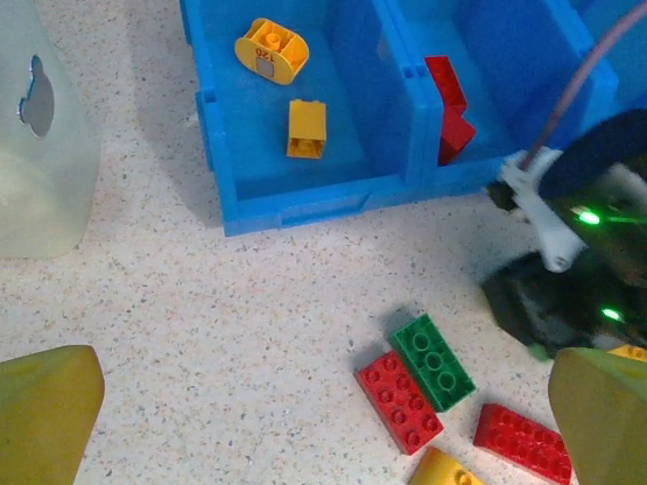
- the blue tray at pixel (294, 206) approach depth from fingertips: 23 centimetres
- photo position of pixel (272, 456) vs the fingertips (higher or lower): lower
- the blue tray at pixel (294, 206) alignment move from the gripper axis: 2 centimetres to the left / 8 centimetres down
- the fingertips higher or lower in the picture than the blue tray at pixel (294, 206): lower
